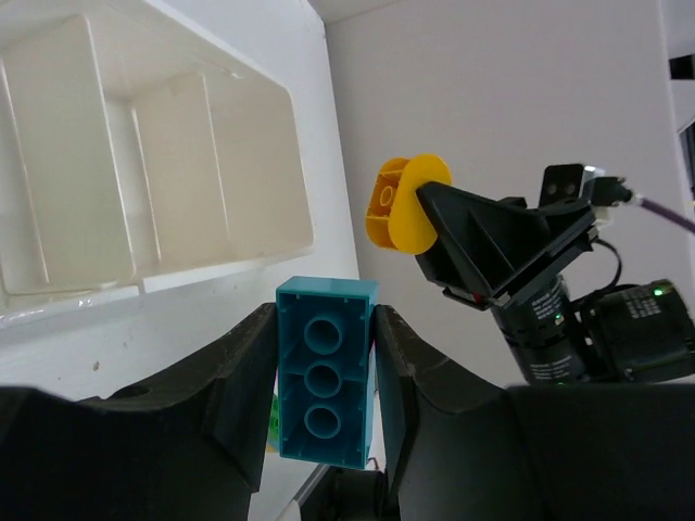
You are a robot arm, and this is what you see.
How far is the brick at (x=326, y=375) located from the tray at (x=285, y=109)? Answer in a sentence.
The tray at (x=285, y=109) lies at a distance from the brick at (x=326, y=375) of about 27 centimetres.
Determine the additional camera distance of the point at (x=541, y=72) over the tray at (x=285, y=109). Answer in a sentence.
The depth of the point at (x=541, y=72) exceeds that of the tray at (x=285, y=109) by 37 centimetres.
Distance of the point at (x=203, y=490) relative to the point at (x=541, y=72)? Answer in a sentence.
The real-world distance between the point at (x=541, y=72) and the point at (x=203, y=490) is approximately 82 centimetres.
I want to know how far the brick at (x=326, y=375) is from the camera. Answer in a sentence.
The brick at (x=326, y=375) lies at roughly 14 centimetres from the camera.
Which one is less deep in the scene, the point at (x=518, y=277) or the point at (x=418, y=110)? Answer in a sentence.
The nearer to the camera, of the point at (x=518, y=277) and the point at (x=418, y=110), is the point at (x=518, y=277).
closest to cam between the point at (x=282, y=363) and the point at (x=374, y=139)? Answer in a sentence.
Comparing the point at (x=282, y=363) with the point at (x=374, y=139), the nearer to the camera is the point at (x=282, y=363).
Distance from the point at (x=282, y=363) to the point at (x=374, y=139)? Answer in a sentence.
distance from the point at (x=374, y=139) to the point at (x=282, y=363) is roughly 73 centimetres
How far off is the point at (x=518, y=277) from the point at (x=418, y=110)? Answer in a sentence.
Going straight from the point at (x=418, y=110) to the point at (x=518, y=277) covers 59 centimetres.
